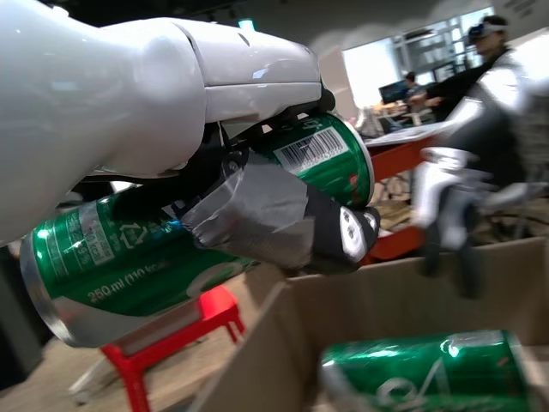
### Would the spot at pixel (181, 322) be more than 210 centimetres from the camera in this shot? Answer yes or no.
No.

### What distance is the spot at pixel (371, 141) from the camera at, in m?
1.487

